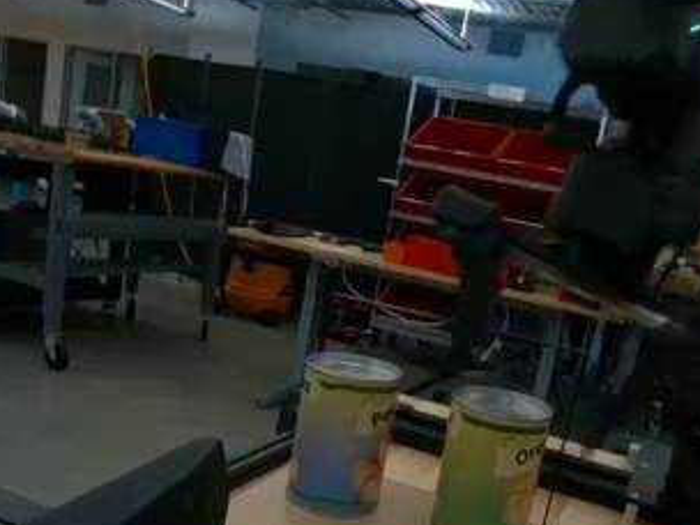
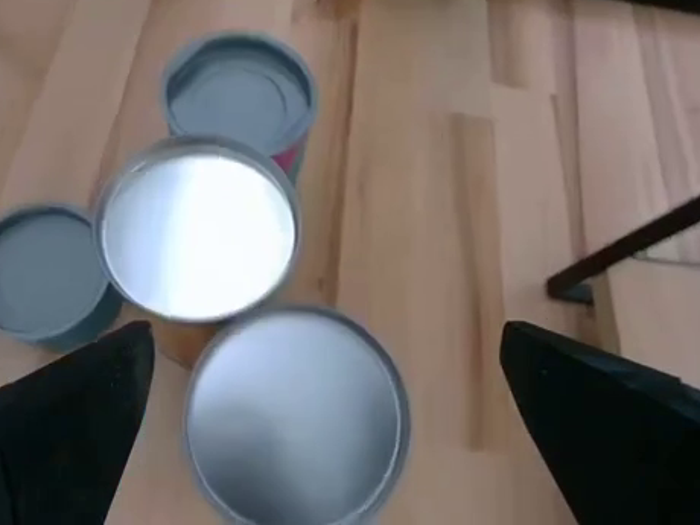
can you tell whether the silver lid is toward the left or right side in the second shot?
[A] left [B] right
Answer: [A]
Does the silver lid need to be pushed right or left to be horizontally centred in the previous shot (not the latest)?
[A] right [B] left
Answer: [B]
